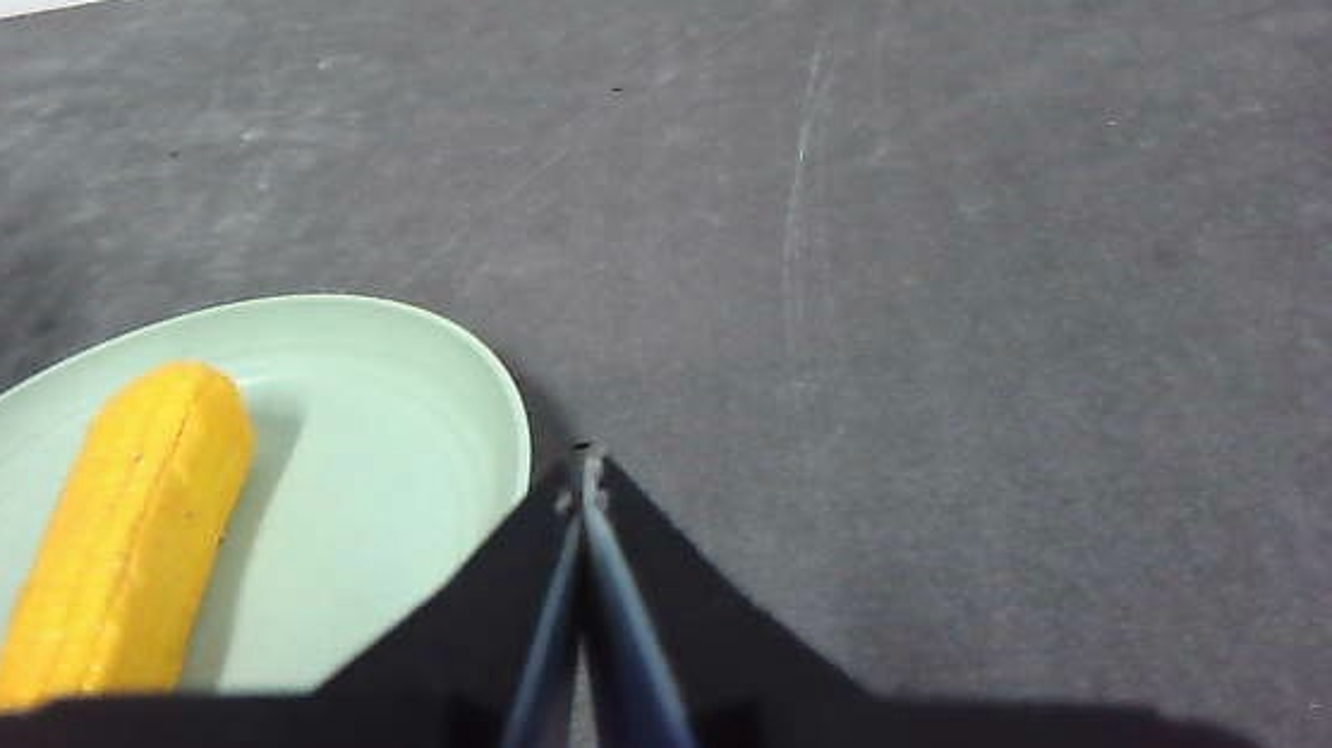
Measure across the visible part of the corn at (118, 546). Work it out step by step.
Physical span ~ 4.0 cm
Edge pixels: (50, 521), (207, 580)
Span in pixels = sqrt((207 - 50)**2 + (580 - 521)**2) = 168 px
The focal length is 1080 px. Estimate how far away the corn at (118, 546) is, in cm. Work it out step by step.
Distance from the camera = focal length * physical span / span in pixels = 1080 * 4.0 / 168 = 25.7 cm
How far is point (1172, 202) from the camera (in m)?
0.355
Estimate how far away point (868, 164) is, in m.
0.410
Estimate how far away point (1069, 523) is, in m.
0.260
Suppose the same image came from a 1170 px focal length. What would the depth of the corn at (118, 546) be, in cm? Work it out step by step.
Distance from the camera = focal length * physical span / span in pixels = 1170 * 4.0 / 168 = 27.9 cm
